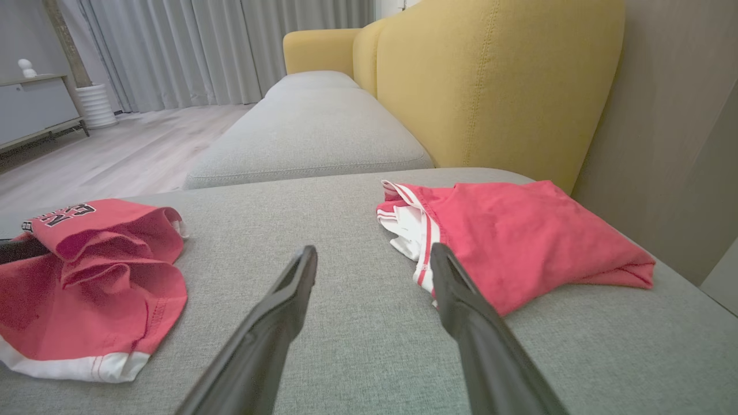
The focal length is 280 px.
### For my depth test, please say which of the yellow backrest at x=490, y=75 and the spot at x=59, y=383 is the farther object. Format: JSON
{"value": "yellow backrest at x=490, y=75"}

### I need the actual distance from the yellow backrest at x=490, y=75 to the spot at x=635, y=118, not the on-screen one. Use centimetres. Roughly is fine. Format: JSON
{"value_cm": 30}

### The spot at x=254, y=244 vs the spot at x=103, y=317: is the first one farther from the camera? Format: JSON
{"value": true}

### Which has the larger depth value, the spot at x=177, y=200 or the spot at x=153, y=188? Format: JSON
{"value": "spot at x=153, y=188"}

